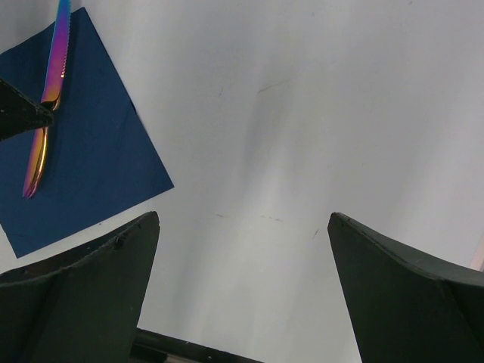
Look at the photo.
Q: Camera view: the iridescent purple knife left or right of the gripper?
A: left
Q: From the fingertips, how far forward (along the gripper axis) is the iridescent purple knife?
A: 19.3 centimetres
